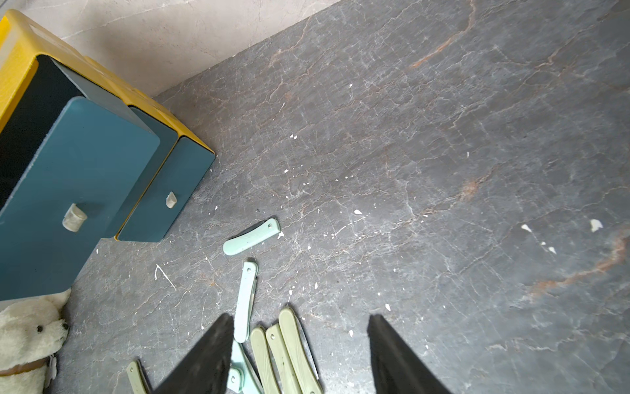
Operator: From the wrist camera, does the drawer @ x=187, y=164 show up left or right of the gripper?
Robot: Left.
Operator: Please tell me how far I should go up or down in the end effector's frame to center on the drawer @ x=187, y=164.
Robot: 2.8 centimetres down.
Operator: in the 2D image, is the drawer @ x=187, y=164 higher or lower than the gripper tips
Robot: Higher.
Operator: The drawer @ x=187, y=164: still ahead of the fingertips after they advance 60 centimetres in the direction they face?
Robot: No.
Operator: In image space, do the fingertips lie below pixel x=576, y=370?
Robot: No.
